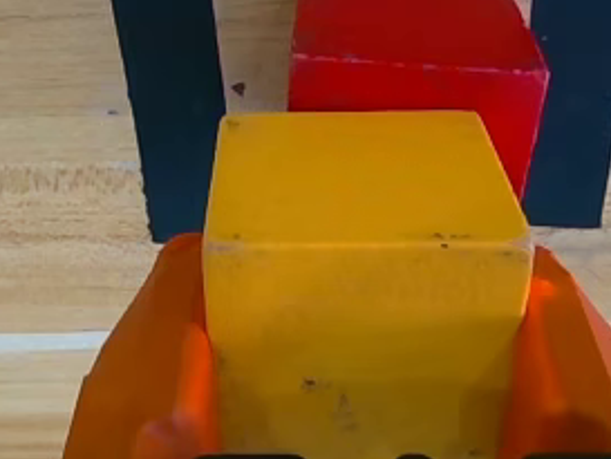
Query: which of the surface at (424,151) and the surface at (269,99) does the camera see from farther away
Answer in JSON.
Result: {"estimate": "surface at (269,99)"}
Query: Looking at this photo, what's the depth of the surface at (401,157) in meters? Round it. Answer in JSON.
Result: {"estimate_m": 0.12}
Query: distance camera the surface at (513,366)
Use meters. Round it. Answer in JSON.
Result: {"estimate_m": 0.12}
Query: As seen in the photo, which lies farther from the camera: the surface at (365,305) or the surface at (224,19)? Answer in JSON.
Result: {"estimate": "surface at (224,19)"}
Query: How far does the surface at (365,43) lie from the point of view of this shot in meters? Round it. Answer in JSON.
Result: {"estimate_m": 0.14}
Query: So how far is the surface at (269,99) from the surface at (365,305) in meters? Round it. Answer in JSON.
Result: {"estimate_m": 0.08}
Query: Give me the direct distance from the surface at (224,19) to the surface at (365,43). Use meters. Round it. Answer in JSON.
Result: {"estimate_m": 0.04}
